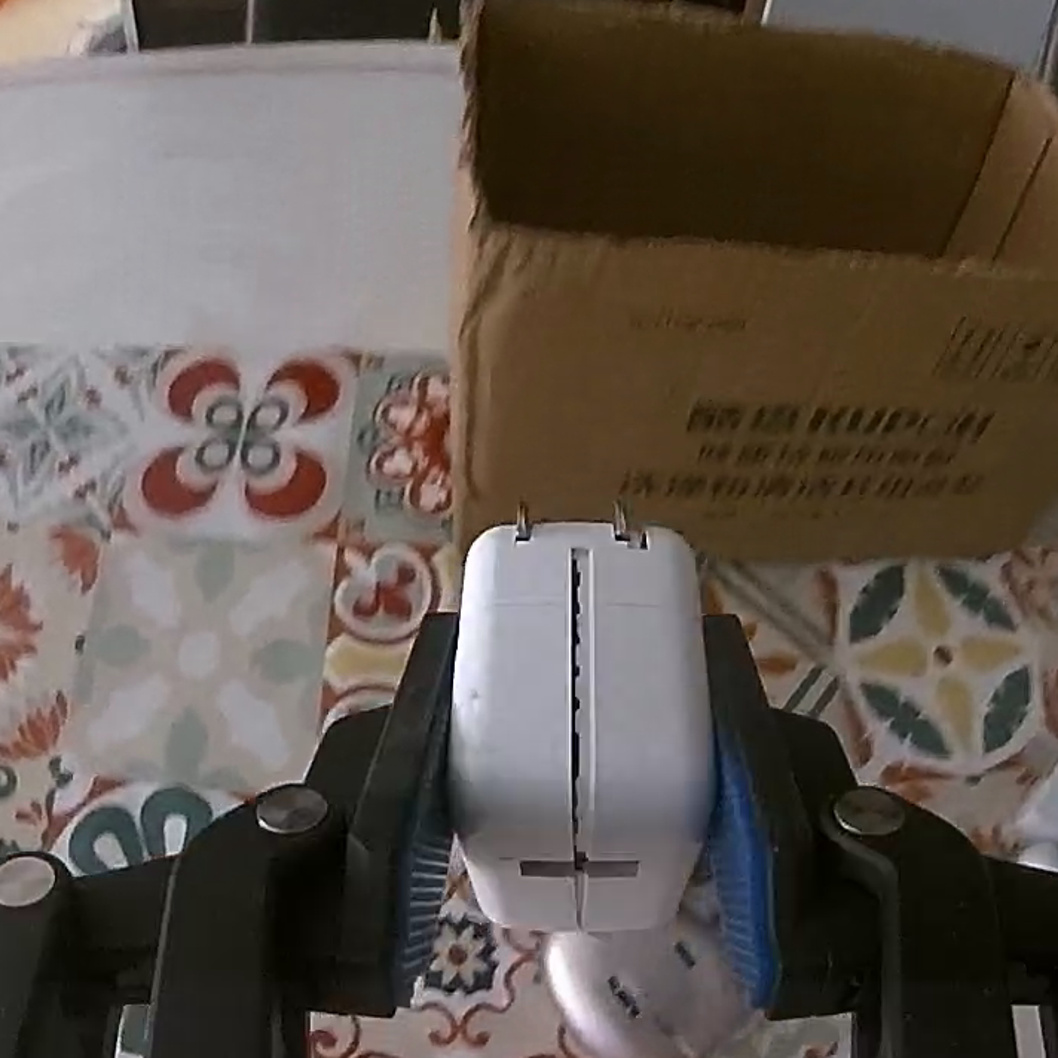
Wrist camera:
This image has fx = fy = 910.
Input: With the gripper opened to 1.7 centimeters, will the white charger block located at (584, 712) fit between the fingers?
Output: no
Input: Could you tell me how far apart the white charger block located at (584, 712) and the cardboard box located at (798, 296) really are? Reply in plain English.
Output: As the crow flies, the white charger block located at (584, 712) to the cardboard box located at (798, 296) is 15.3 centimeters.
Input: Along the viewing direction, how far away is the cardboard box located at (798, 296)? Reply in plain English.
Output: The cardboard box located at (798, 296) appears at a camera distance of 22.6 centimeters.
